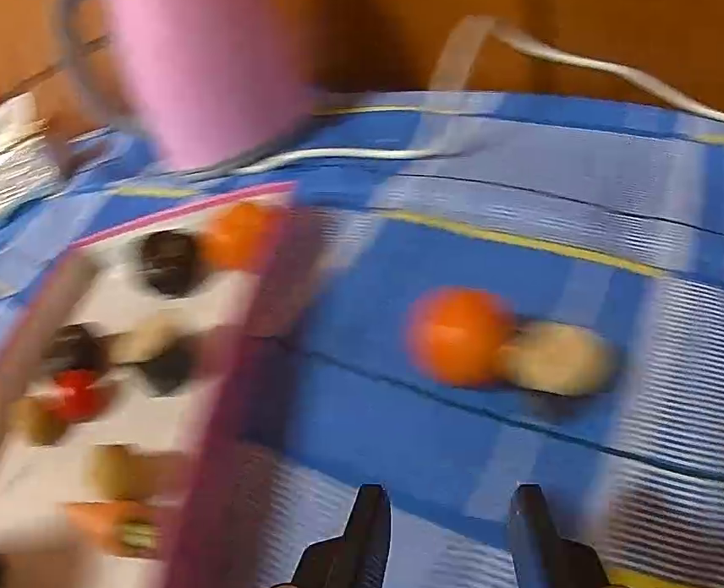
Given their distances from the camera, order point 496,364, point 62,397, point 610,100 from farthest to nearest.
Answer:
point 610,100
point 62,397
point 496,364

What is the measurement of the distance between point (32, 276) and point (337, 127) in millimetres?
321

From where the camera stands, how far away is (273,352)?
24.4cm

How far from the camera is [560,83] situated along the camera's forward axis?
41.6 centimetres

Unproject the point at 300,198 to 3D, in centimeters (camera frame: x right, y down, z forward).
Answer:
(-4.3, -6.6, 35.3)

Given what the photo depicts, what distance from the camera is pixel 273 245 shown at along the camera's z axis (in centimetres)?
26.9

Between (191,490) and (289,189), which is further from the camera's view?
(289,189)

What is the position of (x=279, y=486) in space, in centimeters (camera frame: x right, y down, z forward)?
(-3.3, 7.2, 18.7)

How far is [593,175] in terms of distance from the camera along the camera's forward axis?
0.993 feet

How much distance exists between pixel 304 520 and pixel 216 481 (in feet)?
0.125

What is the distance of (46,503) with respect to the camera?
0.206 m

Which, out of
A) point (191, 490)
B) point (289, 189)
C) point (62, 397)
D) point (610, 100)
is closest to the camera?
point (191, 490)

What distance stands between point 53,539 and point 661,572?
24.7 centimetres

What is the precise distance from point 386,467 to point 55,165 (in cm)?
68.8

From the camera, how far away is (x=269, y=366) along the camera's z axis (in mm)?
239

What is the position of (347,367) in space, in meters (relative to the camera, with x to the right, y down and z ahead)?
(-0.007, 0.032, 0.227)

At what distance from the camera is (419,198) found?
1.038 ft

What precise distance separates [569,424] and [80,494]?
0.712ft

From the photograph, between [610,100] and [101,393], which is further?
[610,100]

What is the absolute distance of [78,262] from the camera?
0.351 m

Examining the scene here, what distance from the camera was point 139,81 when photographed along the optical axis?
39.3cm

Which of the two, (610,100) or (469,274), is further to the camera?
(610,100)

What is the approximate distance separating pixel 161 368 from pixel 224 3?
0.954 feet
